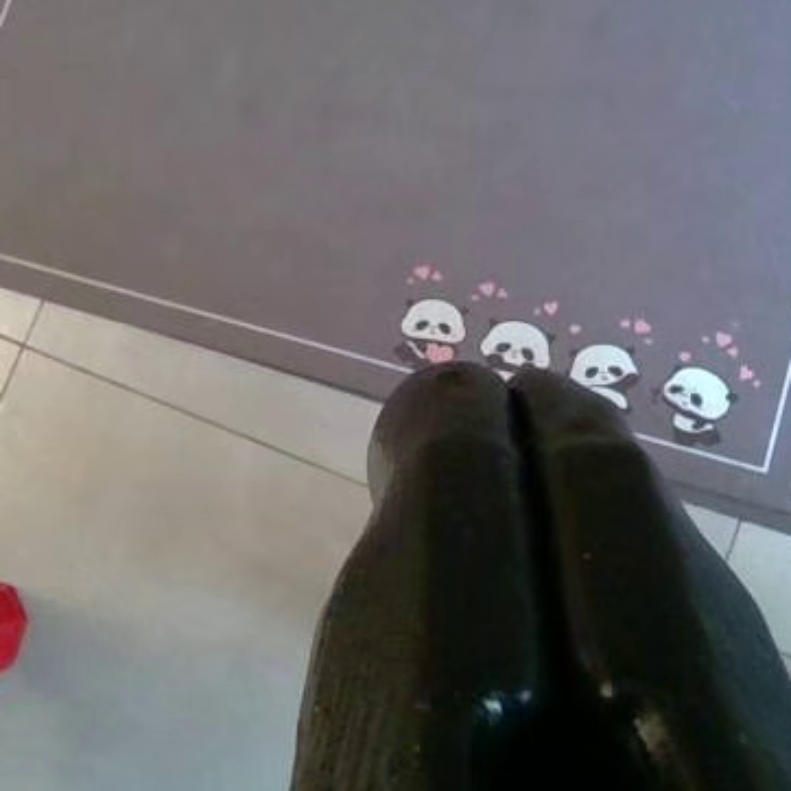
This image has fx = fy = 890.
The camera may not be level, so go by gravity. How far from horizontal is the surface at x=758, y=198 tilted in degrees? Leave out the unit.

1

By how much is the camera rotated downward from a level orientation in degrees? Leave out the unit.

76

